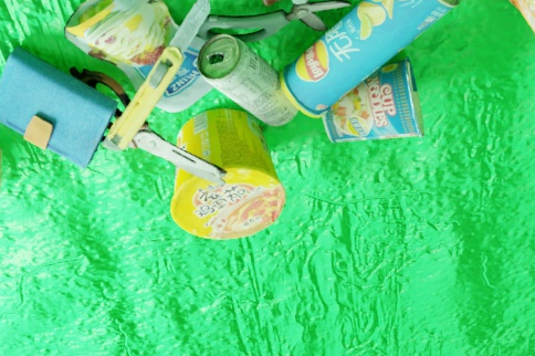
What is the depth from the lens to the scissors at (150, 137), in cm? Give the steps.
Edge pixels: (74, 68), (213, 183)
Real size parallel to the image plane ≈ 20.4 cm
Size in pixels = sqrt((213 - 74)^2 + (183 - 68)^2) = 180 px
Focal length ≈ 1010 px
Distance = focal length * real size / size in pixels = 1010 * 20.4 / 180 = 114.5 cm
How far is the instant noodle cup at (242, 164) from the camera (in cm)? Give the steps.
Edge pixels: (227, 108), (227, 239)
Real size parallel to the image plane ≈ 15.9 cm
Size in pixels = 239 - 108 = 131 px
Distance = focal length * real size / size in pixels = 1010 * 15.9 / 131 = 122.6 cm
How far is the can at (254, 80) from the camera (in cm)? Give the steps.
Edge pixels: (204, 42), (293, 118)
Real size parallel to the image plane ≈ 13.1 cm
Size in pixels = sqrt((293 - 204)^2 + (118 - 42)^2) = 117 px
Distance = focal length * real size / size in pixels = 1010 * 13.1 / 117 = 113.1 cm
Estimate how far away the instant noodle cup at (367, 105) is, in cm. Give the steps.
Edge pixels: (323, 118), (421, 118)
Real size parallel to the image plane ≈ 11.6 cm
Size in pixels = 421 - 323 = 98 px
Distance = focal length * real size / size in pixels = 1010 * 11.6 / 98 = 119.6 cm
